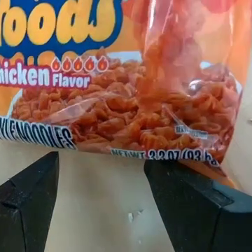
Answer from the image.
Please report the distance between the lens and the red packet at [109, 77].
roughly 7.9 cm
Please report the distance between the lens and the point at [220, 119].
roughly 8.1 cm
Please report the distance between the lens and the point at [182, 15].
roughly 7.4 cm
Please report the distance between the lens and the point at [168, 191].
roughly 9.0 cm
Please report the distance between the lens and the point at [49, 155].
roughly 9.6 cm
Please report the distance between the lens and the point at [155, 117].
roughly 8.1 cm
